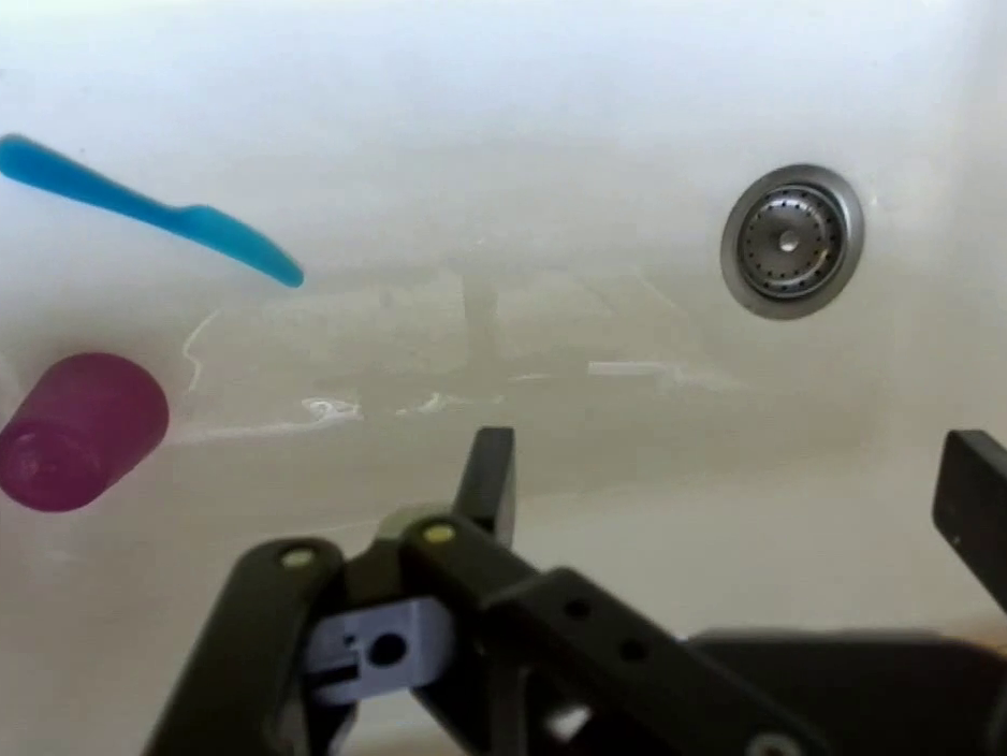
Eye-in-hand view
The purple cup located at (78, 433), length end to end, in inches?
4.1 inches.

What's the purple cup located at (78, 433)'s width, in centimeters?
6.9 centimeters.

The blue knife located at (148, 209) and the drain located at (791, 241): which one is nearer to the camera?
The blue knife.

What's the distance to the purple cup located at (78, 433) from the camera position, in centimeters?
42.5 centimeters.

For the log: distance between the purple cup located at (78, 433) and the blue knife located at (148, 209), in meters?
0.137 meters.

